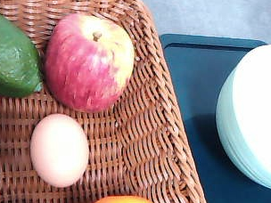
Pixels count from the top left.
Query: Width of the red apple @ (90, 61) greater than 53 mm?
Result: yes
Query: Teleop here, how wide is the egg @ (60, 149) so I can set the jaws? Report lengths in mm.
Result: 43
